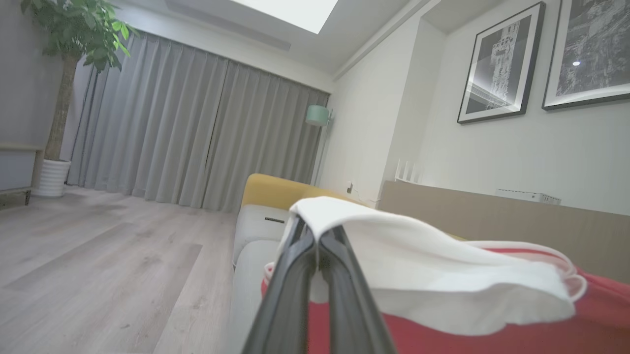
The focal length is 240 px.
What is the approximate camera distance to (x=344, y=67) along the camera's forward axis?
3.114 m

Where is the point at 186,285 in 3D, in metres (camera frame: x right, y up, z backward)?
(-0.733, -0.561, -1.351)

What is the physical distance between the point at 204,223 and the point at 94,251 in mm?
1156

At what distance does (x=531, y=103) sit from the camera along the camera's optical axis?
1.168m

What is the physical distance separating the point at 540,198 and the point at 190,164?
11.167 feet

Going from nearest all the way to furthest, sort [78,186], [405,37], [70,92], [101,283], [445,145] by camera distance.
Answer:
[101,283] < [445,145] < [405,37] < [70,92] < [78,186]

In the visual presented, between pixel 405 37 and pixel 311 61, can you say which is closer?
pixel 405 37

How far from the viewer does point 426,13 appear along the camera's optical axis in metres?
1.711

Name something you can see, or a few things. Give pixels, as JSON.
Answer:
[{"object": "red-and-white fabric jersey", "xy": [492, 339]}]

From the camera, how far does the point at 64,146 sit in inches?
102.88

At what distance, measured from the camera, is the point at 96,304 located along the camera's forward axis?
1.025 meters

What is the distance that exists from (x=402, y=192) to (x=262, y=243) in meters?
0.949

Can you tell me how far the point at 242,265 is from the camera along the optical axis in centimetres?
114.0

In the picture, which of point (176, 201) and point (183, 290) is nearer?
point (183, 290)

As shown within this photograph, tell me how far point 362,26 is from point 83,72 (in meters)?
3.185

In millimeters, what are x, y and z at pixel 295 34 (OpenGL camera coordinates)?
(-237, 1832, -2835)

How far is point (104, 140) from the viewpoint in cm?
287.7

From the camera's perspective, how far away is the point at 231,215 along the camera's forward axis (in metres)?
3.196
